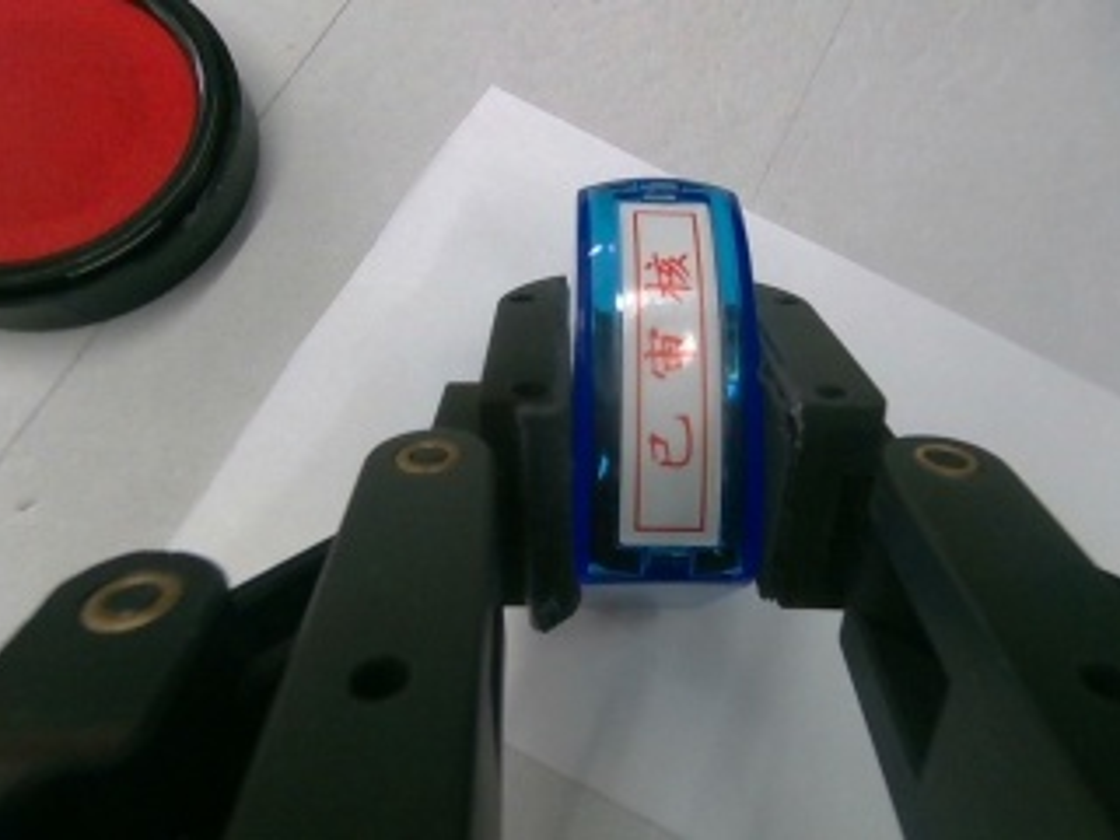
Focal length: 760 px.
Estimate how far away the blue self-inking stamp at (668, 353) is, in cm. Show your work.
Physical size ≈ 5.3 cm
Edges: (668, 180), (668, 579)
Apparent size = 579 − 180 = 399 px
Depth = focal length × physical size ÷ apparent size = 760 × 5.3 ÷ 399 = 10.1 cm
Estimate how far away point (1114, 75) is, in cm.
16.6
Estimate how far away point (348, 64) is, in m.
0.149
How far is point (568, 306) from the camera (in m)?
0.108
